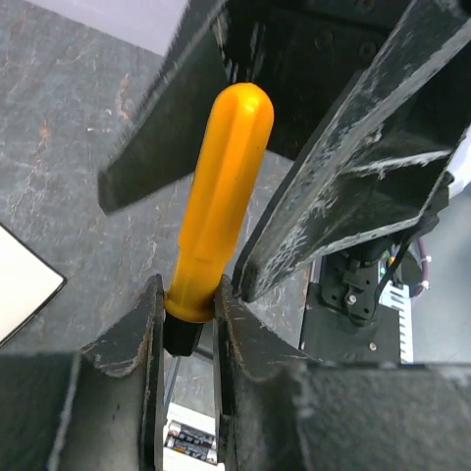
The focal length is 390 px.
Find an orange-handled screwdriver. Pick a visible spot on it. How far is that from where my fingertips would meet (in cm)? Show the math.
Where the fingertips would meet: pixel (191, 286), depth ≈ 14.9 cm
Orange-handled screwdriver: pixel (221, 187), depth ≈ 10.9 cm
Forward = object depth − fingertip depth = 10.9 − 14.9 = -4.0 cm
Right of the fingertips ≈ 0.9 cm
Down from the fingertips ≈ -3.3 cm
Distance = √(forward² + right² + down²) = √((-4.0)² + 0.9² + (-3.3)²) = 5.3 cm
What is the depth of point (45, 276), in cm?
34.8
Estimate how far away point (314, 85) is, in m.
0.137
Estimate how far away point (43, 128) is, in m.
0.484
